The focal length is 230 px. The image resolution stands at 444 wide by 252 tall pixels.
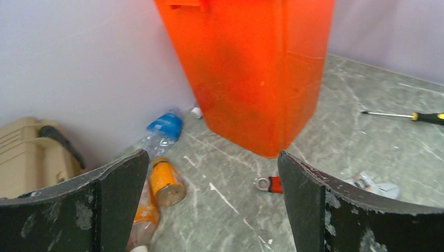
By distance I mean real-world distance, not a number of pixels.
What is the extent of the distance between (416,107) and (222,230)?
21.14 inches

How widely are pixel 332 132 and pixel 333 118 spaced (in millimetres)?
49

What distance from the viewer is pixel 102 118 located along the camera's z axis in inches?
22.80

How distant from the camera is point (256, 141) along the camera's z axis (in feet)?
1.652

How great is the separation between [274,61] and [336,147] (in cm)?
28.5

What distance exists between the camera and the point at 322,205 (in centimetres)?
8.4

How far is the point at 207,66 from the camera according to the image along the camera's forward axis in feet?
1.416

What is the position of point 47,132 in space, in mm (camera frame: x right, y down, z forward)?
(-328, 10, 423)

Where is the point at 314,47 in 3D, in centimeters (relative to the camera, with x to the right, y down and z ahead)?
(17.2, -14.7, 41.4)

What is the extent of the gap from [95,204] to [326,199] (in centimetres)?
8.8

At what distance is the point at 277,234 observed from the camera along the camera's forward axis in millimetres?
401

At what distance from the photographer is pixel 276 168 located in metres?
0.498

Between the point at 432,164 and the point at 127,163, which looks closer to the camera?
the point at 127,163

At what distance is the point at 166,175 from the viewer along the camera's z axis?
47.6cm

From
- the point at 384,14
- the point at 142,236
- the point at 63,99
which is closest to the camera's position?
the point at 142,236

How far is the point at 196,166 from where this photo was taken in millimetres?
552

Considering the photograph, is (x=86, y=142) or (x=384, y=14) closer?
(x=86, y=142)
